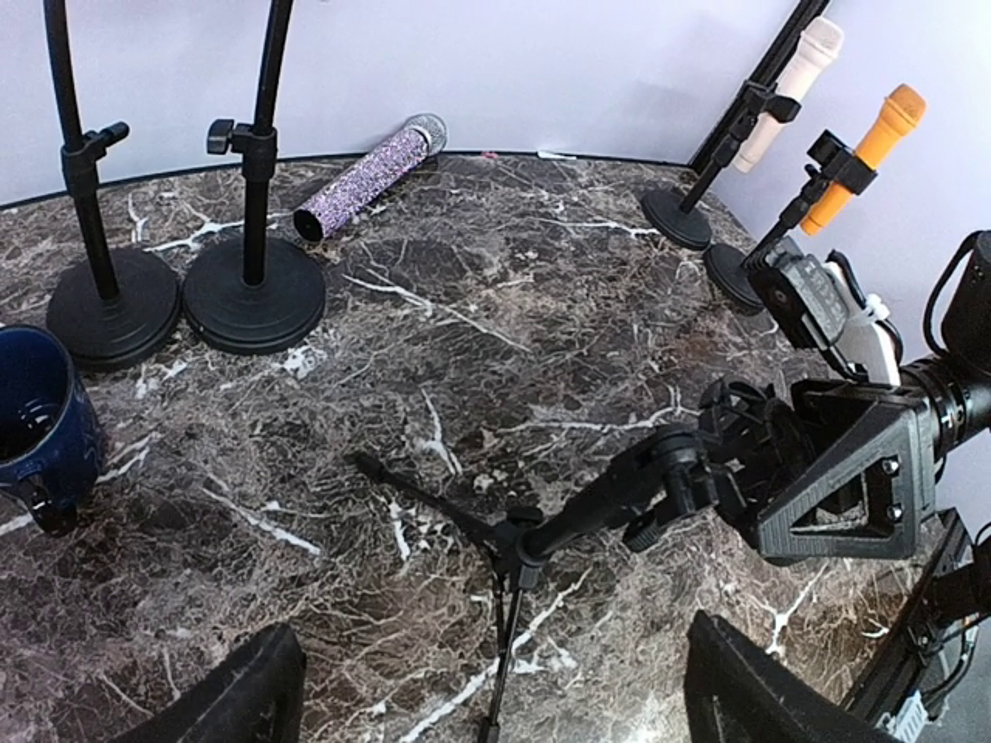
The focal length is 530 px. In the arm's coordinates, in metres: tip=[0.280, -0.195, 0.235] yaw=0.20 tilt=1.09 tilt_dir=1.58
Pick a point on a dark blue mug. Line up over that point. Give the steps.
Dark blue mug: at (53, 441)
Going straight down, the gripper lands at: (359, 689)
Offset right in the picture ~ -0.180 m
Offset up in the picture ~ 0.085 m
Picture right, in the arm's axes = (cos(yaw), sin(yaw)) = (cos(0.20), sin(0.20)) = (0.980, 0.199)
Picture up, in the arm's axes = (-sin(yaw), cos(yaw)) = (-0.199, 0.980)
Move = offset right * picture right + offset up * picture up = -0.180 * (0.980, 0.199) + 0.085 * (-0.199, 0.980) = (-0.193, 0.047) m
New position = tip + move = (0.280, -0.195) + (-0.193, 0.047) = (0.087, -0.148) m
Distance to move = sqrt((-0.193)**2 + 0.047**2) = 0.199 m
Lined up before moving (within 0.02 m)? 0.199 >= 0.02, so no
